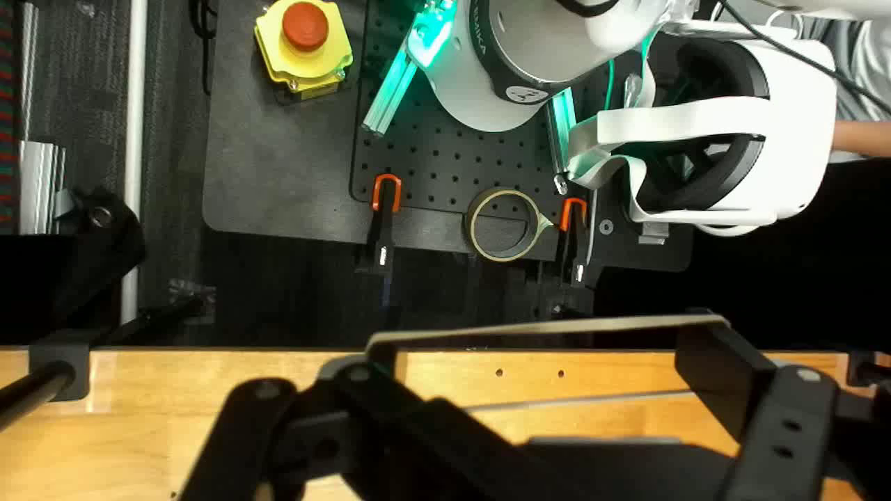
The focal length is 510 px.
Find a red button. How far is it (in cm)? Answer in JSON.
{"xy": [305, 27], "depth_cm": 46.6}
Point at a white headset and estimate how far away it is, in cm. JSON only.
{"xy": [800, 147], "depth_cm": 44.8}
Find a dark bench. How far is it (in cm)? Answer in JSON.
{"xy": [278, 173], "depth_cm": 52.4}
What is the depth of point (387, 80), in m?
0.523
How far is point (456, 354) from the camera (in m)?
0.578
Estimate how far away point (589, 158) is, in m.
0.560
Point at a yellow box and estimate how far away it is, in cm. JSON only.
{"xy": [292, 62], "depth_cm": 47.8}
